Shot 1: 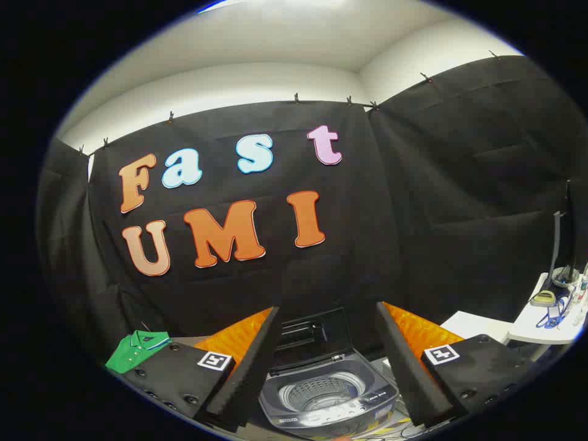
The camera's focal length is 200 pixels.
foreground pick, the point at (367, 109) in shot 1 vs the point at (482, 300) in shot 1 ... the point at (482, 300) in shot 1
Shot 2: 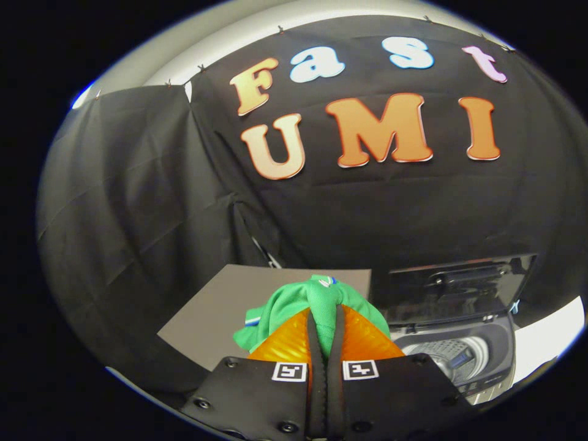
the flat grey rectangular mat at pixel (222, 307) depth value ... 381 millimeters
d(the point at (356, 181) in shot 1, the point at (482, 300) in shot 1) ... 1133 millimeters
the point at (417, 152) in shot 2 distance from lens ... 634 millimeters
